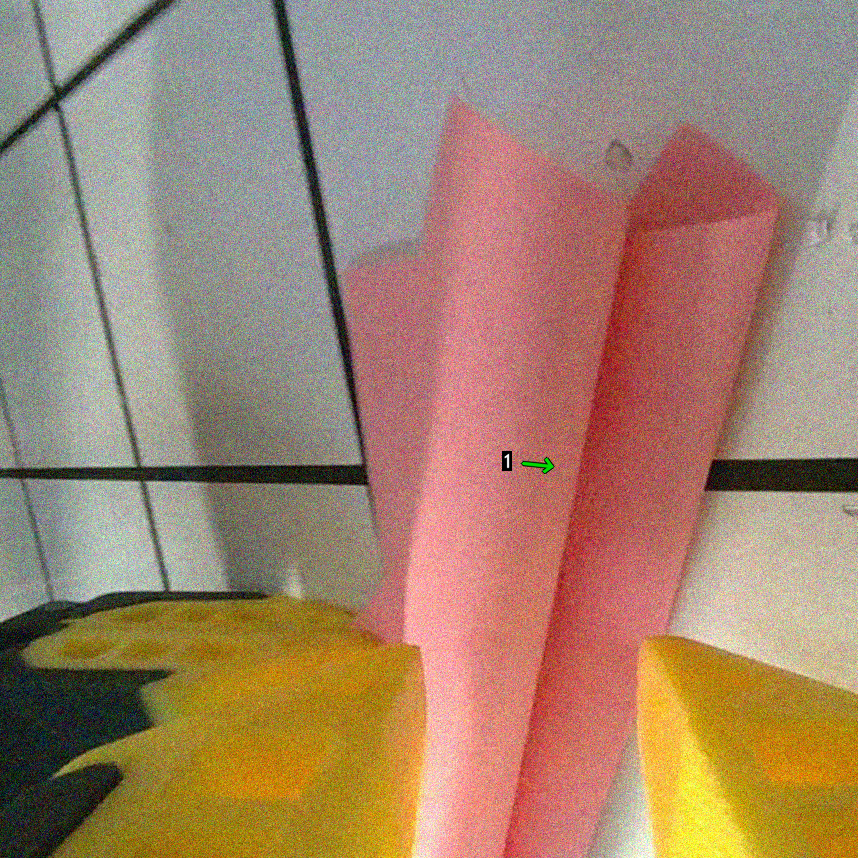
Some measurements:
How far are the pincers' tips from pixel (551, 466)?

1.0 inches.

